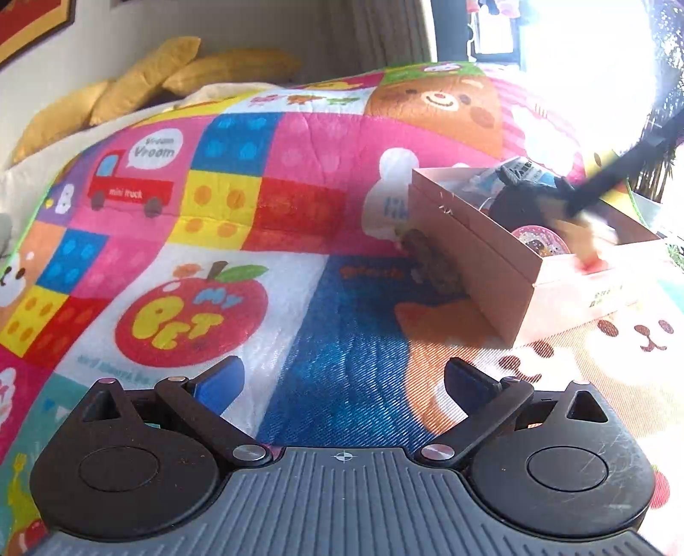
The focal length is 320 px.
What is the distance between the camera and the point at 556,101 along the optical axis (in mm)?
409

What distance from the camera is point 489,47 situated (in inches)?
82.42

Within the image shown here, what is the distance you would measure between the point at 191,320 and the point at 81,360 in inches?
3.90

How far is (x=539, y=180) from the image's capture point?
0.266 metres

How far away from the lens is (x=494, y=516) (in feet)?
0.131

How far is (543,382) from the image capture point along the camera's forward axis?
0.159 metres

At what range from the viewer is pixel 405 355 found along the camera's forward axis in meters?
0.188

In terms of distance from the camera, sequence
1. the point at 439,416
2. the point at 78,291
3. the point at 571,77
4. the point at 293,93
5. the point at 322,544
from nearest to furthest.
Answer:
the point at 322,544, the point at 439,416, the point at 78,291, the point at 293,93, the point at 571,77

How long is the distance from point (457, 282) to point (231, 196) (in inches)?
9.96

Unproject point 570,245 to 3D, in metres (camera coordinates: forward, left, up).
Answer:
(0.177, -0.153, 0.024)

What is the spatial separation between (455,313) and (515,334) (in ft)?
0.163

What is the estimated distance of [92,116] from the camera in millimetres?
630

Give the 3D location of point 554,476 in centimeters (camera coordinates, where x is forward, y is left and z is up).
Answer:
(4.5, -4.2, -3.9)

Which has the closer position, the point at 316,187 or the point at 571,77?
the point at 316,187

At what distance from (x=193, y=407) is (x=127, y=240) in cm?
33.7

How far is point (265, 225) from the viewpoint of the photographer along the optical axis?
13.33 inches

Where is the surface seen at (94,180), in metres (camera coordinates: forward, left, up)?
(0.333, 0.350, 0.143)

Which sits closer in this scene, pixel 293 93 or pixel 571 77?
pixel 293 93

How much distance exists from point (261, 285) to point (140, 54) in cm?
111.1

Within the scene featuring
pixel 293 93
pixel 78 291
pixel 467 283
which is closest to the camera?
pixel 467 283

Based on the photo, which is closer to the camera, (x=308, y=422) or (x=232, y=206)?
(x=308, y=422)

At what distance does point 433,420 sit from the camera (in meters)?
0.147

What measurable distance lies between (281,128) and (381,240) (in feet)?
0.570
